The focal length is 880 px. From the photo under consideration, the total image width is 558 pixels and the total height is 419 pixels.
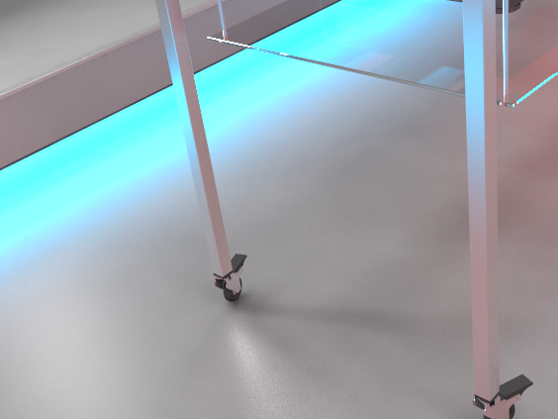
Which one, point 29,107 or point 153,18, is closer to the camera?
point 29,107

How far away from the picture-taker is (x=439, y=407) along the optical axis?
1.28m

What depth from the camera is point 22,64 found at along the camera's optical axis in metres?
2.04

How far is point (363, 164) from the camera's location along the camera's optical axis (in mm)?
1933

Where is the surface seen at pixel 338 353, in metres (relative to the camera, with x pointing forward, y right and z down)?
(1.41, 0.10, 0.23)

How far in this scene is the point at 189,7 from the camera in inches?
88.5

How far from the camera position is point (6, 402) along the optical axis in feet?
4.67

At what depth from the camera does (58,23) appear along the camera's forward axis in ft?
7.47

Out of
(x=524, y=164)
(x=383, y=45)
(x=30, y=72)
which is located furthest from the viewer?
(x=30, y=72)

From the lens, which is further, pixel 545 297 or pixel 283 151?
pixel 283 151

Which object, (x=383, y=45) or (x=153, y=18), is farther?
(x=153, y=18)

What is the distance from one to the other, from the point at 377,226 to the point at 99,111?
30.2 inches

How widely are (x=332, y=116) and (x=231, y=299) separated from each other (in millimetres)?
762

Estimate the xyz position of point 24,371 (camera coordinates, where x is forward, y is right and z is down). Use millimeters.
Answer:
(1483, -426, 271)

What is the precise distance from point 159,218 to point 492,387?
2.96 feet

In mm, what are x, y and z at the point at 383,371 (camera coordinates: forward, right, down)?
(1361, 162, 252)

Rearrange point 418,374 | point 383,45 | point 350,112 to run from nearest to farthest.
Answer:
point 383,45 → point 418,374 → point 350,112

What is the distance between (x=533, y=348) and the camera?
136cm

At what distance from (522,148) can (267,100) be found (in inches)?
27.8

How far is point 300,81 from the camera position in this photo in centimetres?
238

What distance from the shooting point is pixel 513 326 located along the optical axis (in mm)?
1409

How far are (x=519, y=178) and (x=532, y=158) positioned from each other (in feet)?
0.29

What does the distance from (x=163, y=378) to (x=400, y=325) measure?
0.40m
